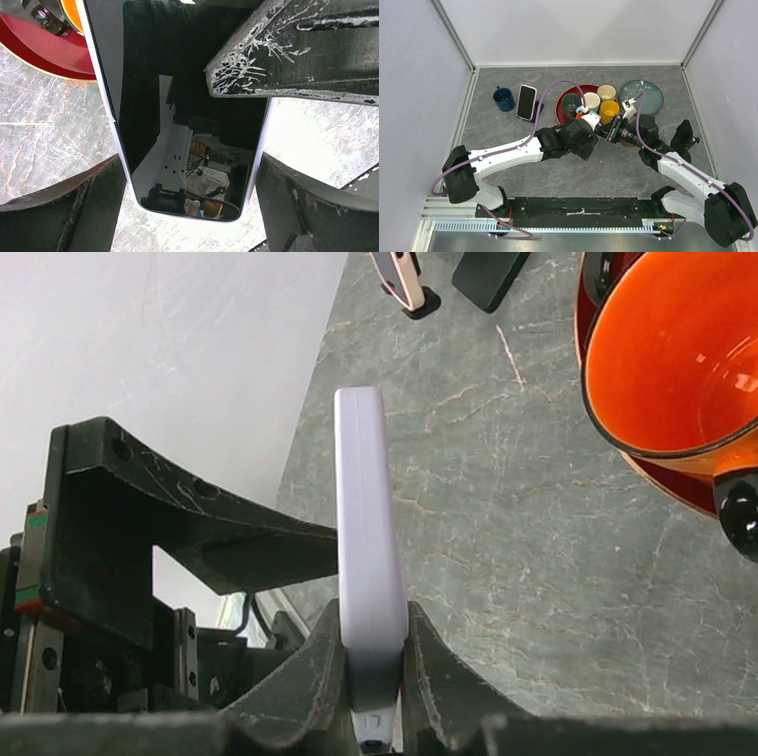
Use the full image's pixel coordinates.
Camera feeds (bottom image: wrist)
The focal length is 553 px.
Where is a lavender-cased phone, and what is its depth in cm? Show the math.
Location: (367, 520)
Edge pixels: (339, 570), (401, 568)
Apparent size = √((401 − 339)² + (570 − 568)²) = 62 px
Actual size ≈ 1.3 cm
Depth = focal length × actual size ÷ apparent size = 553 × 1.3 ÷ 62 = 11.6 cm
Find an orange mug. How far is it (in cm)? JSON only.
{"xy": [706, 329], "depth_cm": 23.4}
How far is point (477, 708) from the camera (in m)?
0.077
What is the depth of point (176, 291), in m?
0.680
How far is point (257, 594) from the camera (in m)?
0.738
